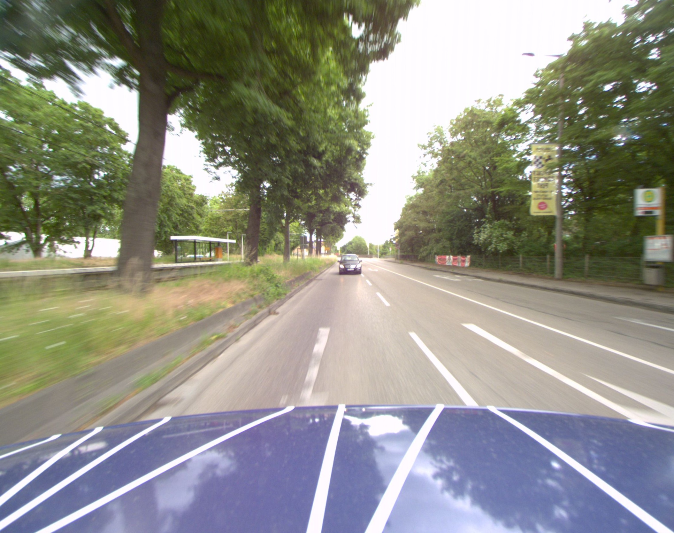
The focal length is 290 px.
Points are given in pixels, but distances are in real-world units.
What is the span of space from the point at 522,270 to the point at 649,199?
885cm

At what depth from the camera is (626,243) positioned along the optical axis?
39.5ft

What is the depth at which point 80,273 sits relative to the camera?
16.1m

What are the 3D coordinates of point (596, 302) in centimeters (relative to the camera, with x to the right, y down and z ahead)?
(880, 123, 968)

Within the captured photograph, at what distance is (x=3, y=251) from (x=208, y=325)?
90.2 feet

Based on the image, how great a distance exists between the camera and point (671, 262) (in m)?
10.2

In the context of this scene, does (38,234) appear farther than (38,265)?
Yes

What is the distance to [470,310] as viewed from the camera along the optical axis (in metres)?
8.21

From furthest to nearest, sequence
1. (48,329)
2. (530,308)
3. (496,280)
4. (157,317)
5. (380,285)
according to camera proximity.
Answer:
(496,280) > (380,285) > (530,308) > (157,317) > (48,329)

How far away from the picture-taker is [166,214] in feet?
103

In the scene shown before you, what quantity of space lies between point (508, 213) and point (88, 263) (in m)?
32.6

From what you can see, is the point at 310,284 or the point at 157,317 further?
the point at 310,284

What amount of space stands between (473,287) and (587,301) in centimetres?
456

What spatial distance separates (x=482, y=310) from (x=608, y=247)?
9300 mm

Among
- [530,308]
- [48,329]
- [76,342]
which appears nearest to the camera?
[48,329]

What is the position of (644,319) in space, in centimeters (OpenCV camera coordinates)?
(775, 134, 718)

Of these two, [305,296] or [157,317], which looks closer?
[157,317]

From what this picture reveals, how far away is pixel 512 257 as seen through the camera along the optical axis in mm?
20994

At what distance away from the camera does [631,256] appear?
13.5 metres

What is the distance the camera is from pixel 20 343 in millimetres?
3403

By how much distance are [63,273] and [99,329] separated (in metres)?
15.9

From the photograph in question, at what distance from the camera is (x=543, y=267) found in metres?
16.7

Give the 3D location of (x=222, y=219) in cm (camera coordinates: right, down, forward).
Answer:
(-1801, -751, 4627)
